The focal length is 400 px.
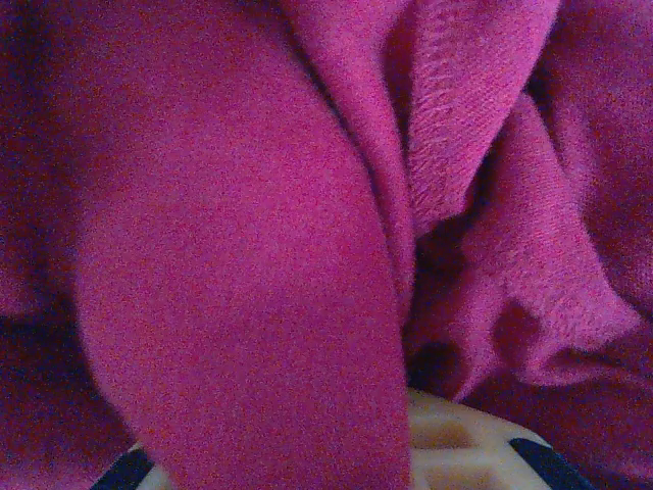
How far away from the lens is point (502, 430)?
66 millimetres

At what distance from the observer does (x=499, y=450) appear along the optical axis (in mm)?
61

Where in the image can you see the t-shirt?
(236,256)

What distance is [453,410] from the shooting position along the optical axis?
73 mm

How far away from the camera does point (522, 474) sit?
5.5 centimetres

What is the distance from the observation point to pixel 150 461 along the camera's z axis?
5.9 centimetres

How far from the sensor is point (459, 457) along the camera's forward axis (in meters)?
0.06

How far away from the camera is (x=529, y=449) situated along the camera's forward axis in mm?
60

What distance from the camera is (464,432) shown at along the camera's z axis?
68 mm
